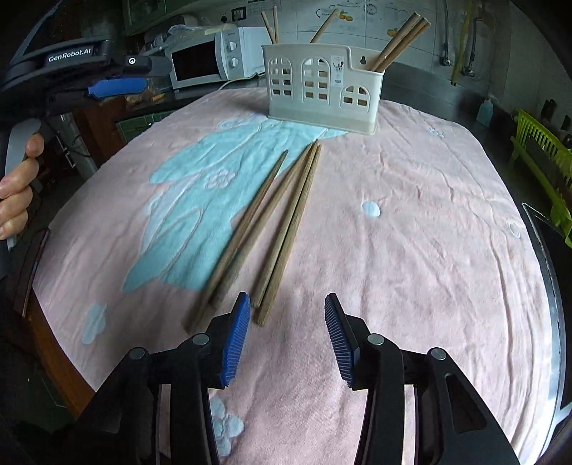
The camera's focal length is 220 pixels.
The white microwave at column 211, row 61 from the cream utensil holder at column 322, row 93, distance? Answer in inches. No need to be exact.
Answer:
29 in
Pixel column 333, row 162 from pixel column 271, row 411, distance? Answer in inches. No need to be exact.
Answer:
10 in
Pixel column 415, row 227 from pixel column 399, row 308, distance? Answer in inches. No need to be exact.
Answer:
3 in
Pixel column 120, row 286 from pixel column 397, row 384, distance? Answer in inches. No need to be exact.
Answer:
9 in
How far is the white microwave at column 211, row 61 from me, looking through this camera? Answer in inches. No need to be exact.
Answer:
25 in
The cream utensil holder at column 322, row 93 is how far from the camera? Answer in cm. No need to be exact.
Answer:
28 cm
